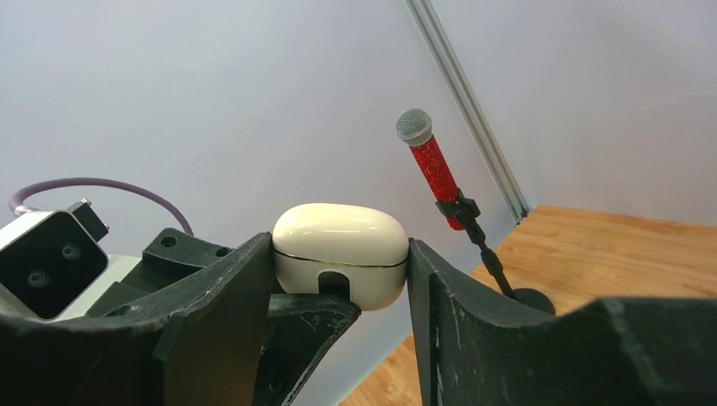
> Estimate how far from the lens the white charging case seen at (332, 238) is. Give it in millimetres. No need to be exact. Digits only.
132
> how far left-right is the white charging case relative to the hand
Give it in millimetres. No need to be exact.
left 2
